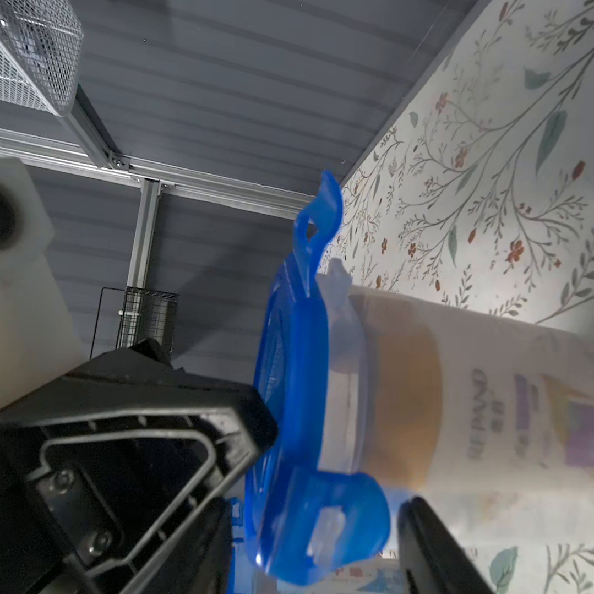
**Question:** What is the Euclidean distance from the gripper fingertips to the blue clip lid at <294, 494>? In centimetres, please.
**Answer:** 1.7 centimetres

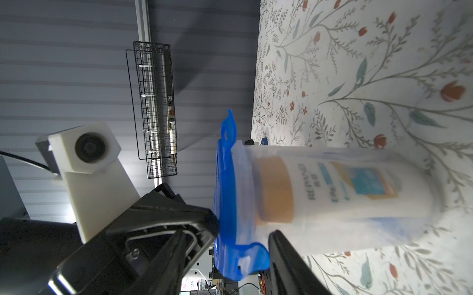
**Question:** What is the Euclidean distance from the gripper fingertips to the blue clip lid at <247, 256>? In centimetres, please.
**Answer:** 1.2 centimetres

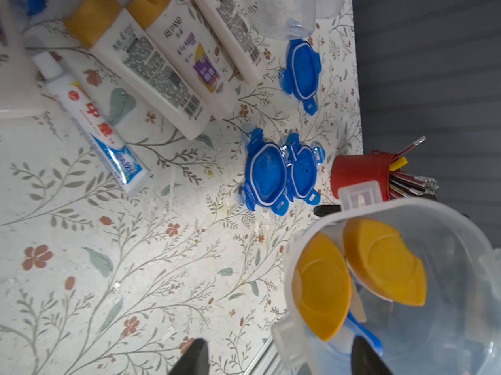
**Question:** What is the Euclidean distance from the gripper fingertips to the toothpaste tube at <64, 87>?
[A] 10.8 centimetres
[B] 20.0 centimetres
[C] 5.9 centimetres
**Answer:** B

